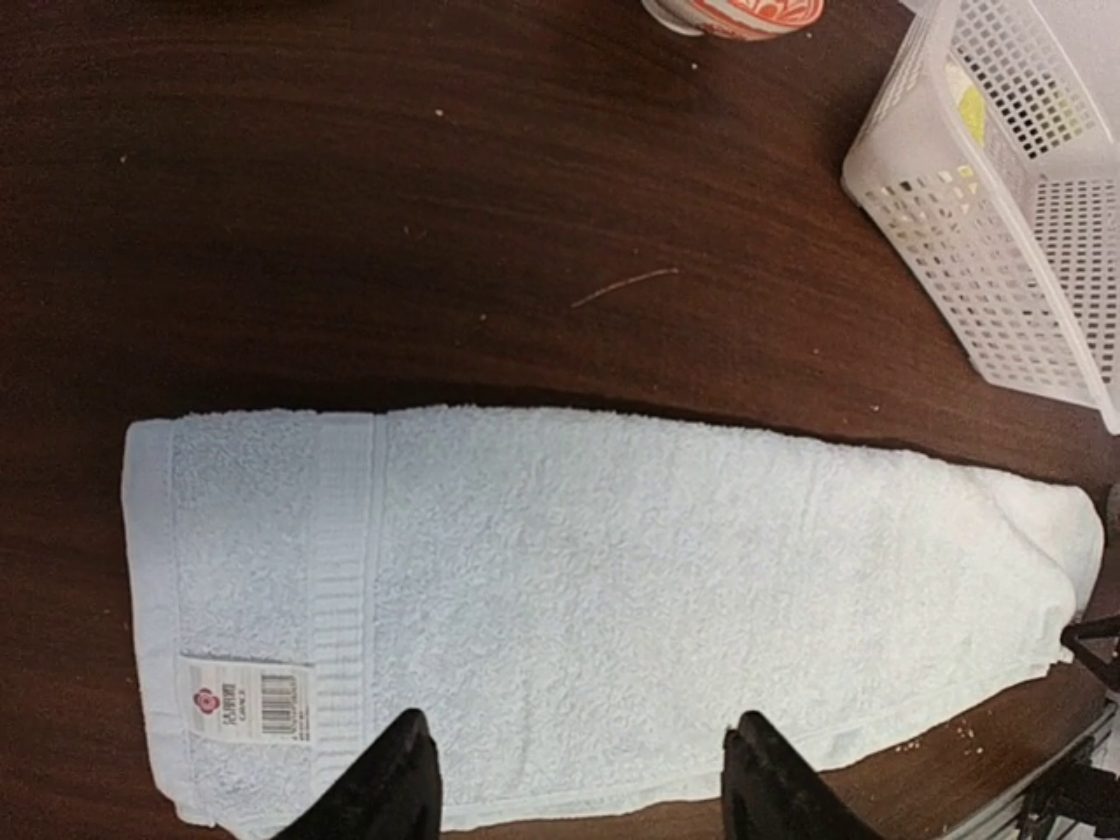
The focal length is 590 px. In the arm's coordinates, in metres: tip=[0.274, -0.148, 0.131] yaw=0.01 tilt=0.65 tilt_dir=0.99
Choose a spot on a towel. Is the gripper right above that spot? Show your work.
Towel: at (581, 585)
Spot straight below the gripper: (453, 617)
Error right in the picture ≈ 0.050 m
Error up in the picture ≈ 0.009 m
Picture right, in the arm's axes = (cos(yaw), sin(yaw)) = (cos(0.01), sin(0.01)) = (1.000, 0.010)
Picture up, in the arm's axes = (-sin(yaw), cos(yaw)) = (-0.010, 1.000)
Move = error right × picture right + error up × picture up = 0.050 × (1.000, 0.010) + 0.009 × (-0.010, 1.000) = (0.050, 0.009) m
Goal = tip + move = (0.274, -0.148) + (0.050, 0.009) = (0.324, -0.139) m
Distance to move = √(0.050² + 0.009²) = 0.051 m
Lined up (within 0.02 m)? 0.051 ≥ 0.02, so no
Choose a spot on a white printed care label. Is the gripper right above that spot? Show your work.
White printed care label: at (235, 700)
Spot straight below the gripper: (453, 617)
Error right in the picture ≈ -0.080 m
Error up in the picture ≈ -0.031 m
Picture right, in the arm's axes = (cos(yaw), sin(yaw)) = (cos(0.01), sin(0.01)) = (1.000, 0.010)
Picture up, in the arm's axes = (-sin(yaw), cos(yaw)) = (-0.010, 1.000)
Move = error right × picture right + error up × picture up = -0.080 × (1.000, 0.010) + (-0.031) × (-0.010, 1.000) = (-0.080, -0.032) m
Goal = tip + move = (0.274, -0.148) + (-0.080, -0.032) = (0.194, -0.180) m
Distance to move = √((-0.080)² + (-0.032)²) = 0.086 m
Lined up (within 0.02 m)? 0.086 ≥ 0.02, so no
